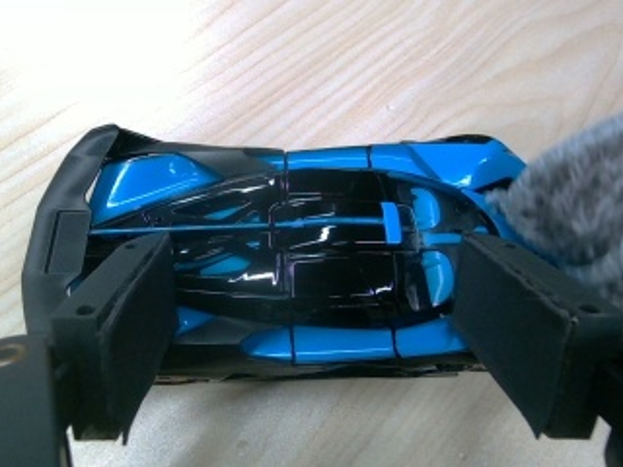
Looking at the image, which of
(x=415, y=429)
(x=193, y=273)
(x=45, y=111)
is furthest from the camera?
(x=45, y=111)

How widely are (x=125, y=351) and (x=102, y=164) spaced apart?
1.99 inches

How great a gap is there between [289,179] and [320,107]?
77 mm

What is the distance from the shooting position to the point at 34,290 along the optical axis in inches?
3.34

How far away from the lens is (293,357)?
0.098 metres

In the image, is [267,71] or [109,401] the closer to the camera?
[109,401]

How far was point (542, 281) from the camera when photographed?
0.247 feet

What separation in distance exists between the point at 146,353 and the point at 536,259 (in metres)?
0.075

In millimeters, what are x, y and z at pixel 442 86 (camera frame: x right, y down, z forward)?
(52, -59, 175)

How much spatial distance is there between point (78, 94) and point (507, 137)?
0.554 ft

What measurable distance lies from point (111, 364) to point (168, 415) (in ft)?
0.205

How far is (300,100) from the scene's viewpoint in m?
0.168

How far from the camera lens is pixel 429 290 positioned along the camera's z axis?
0.095 meters

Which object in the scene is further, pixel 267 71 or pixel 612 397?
pixel 267 71

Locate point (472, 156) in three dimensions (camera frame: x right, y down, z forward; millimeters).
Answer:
(39, -19, 106)

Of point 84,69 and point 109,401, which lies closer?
point 109,401

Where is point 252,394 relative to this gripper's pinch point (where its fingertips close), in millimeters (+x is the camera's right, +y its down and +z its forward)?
(-17, 38, 5)

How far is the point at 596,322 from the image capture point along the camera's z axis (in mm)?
66

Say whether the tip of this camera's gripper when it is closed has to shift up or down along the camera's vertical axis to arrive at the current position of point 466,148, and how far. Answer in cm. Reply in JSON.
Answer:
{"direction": "up", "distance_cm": 2.8}

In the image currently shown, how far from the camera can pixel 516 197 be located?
0.098m

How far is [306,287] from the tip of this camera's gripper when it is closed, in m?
0.022

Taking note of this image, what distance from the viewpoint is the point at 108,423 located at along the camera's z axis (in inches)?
2.44

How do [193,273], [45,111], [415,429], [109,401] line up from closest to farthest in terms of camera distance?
[109,401]
[193,273]
[415,429]
[45,111]

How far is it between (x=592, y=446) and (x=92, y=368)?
0.115m

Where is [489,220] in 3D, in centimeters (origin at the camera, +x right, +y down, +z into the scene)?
(4.1, -0.3, 10.1)

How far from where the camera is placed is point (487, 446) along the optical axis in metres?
0.117

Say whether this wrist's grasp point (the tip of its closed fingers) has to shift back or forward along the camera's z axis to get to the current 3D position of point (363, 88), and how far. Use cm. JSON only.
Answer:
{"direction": "forward", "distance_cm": 5.8}
